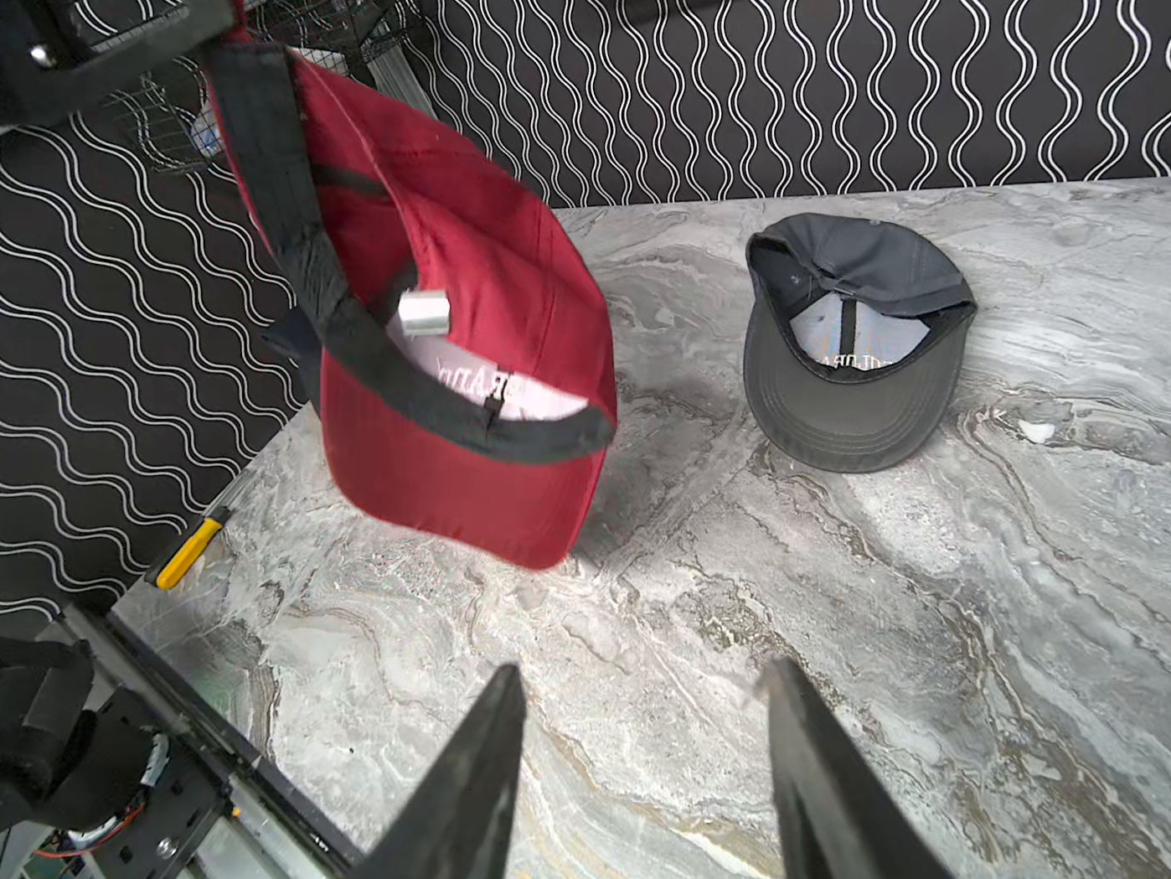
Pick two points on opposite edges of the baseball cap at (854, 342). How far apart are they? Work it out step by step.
True size ≈ 16.8 cm
Endpoints: (746, 340), (963, 345)
Apparent size = sqrt((963 - 746)^2 + (345 - 340)^2) = 217 px
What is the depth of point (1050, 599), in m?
0.333
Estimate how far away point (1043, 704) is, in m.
0.302
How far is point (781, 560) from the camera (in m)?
0.402
